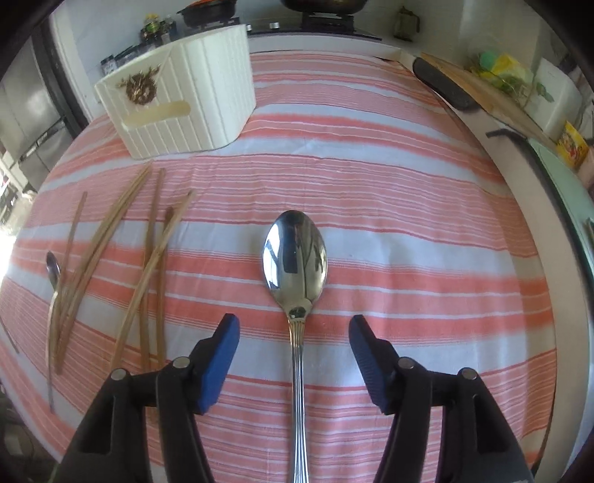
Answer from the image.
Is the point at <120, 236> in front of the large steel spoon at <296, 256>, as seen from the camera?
no
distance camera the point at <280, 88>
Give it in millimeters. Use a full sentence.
The camera sees the point at <280, 88> at a depth of 282mm.
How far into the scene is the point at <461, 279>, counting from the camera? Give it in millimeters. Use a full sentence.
The point at <461, 279> has a depth from the camera of 142mm.
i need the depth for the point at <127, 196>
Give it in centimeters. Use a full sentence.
The point at <127, 196> has a depth from the camera of 19cm.
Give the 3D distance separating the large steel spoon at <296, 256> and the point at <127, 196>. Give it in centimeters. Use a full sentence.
The distance separating the large steel spoon at <296, 256> and the point at <127, 196> is roughly 20cm.
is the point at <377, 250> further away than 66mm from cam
yes
